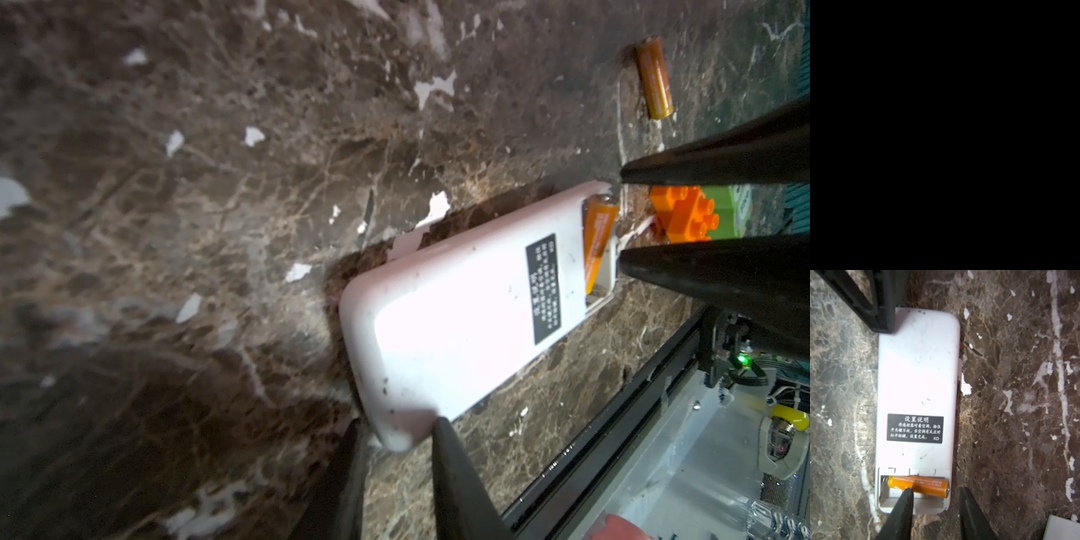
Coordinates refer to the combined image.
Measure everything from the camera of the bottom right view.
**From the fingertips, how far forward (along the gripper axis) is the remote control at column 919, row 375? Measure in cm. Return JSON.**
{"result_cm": 3.6}

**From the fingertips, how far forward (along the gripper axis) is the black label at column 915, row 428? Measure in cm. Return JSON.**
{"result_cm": 2.4}

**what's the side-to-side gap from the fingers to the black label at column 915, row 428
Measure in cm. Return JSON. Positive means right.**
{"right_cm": -1.2}

